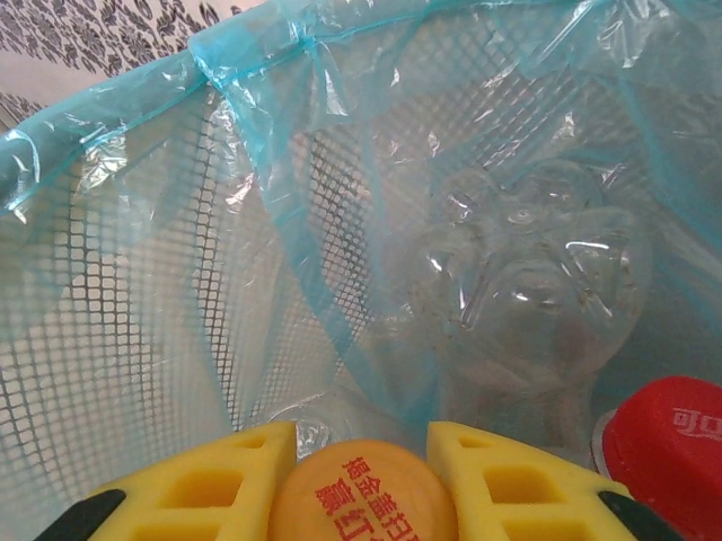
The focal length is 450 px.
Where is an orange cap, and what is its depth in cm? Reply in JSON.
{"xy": [361, 496], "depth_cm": 6.7}
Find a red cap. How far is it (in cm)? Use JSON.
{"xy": [668, 452], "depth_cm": 7.7}
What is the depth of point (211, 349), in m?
0.13
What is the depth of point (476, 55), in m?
0.10
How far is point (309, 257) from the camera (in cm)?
13.5
